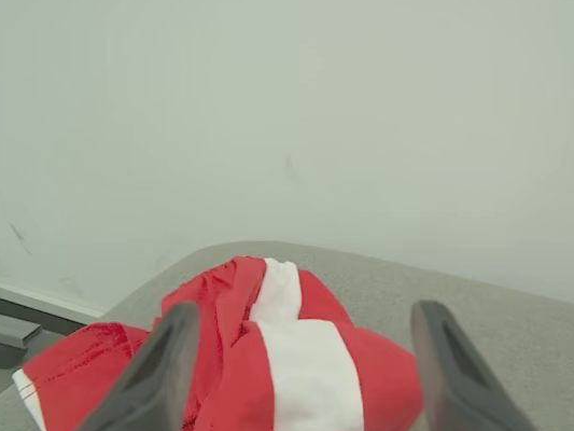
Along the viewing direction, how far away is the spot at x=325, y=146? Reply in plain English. 24.0 in or so.
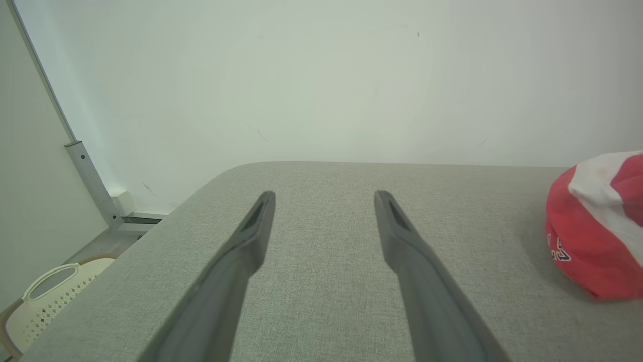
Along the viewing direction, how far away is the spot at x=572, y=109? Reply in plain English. 20.7 in or so.
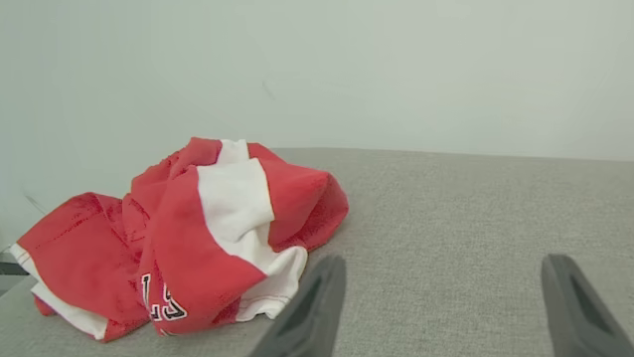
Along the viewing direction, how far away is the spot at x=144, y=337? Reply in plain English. 11.3 in or so.
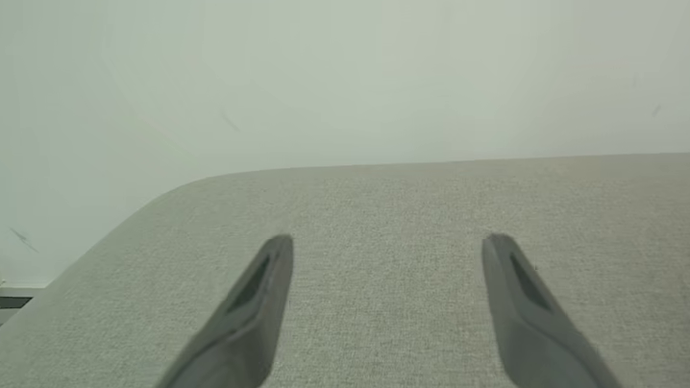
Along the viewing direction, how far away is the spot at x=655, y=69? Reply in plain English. 21.8 in or so.
